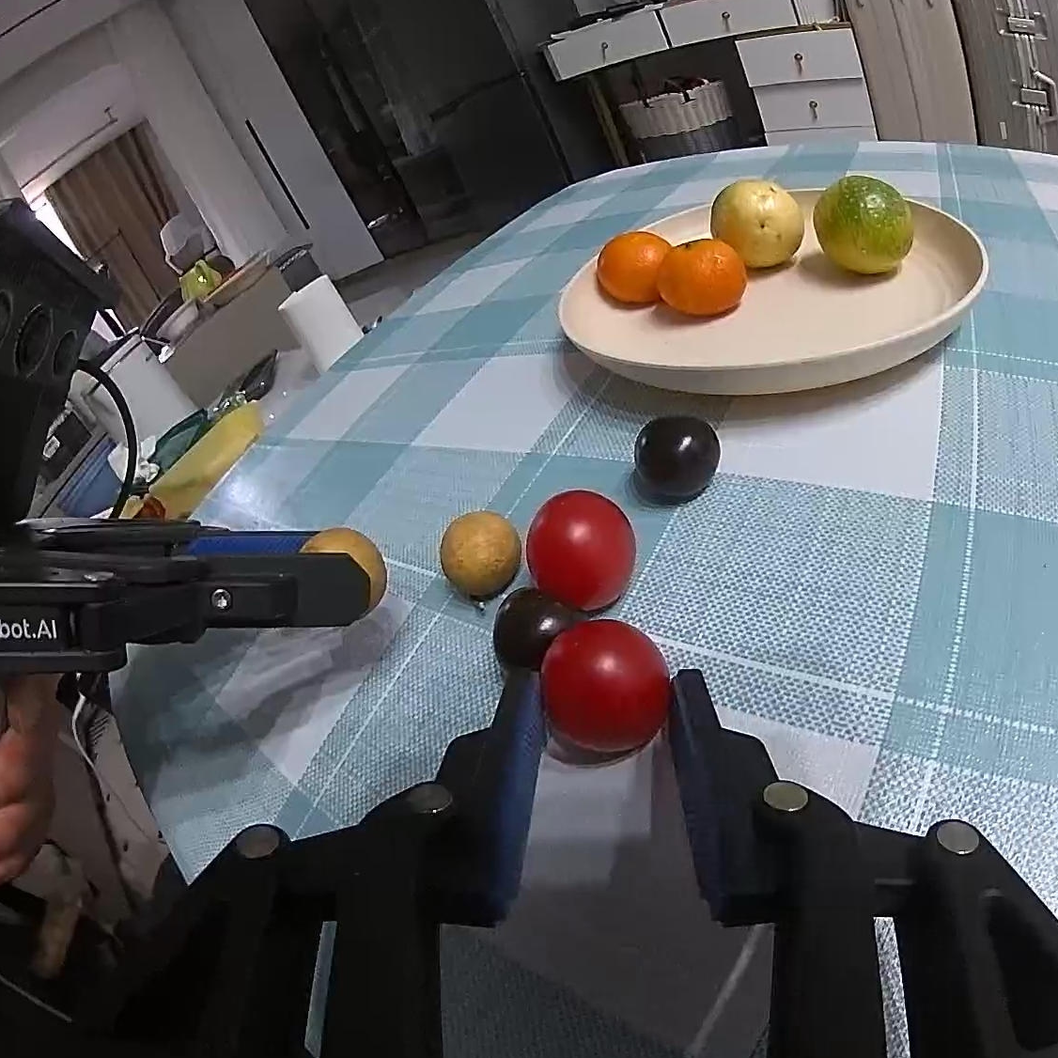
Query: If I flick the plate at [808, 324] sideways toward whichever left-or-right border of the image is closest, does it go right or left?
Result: Right.
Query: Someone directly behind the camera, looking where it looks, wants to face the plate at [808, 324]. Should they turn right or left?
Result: Right.
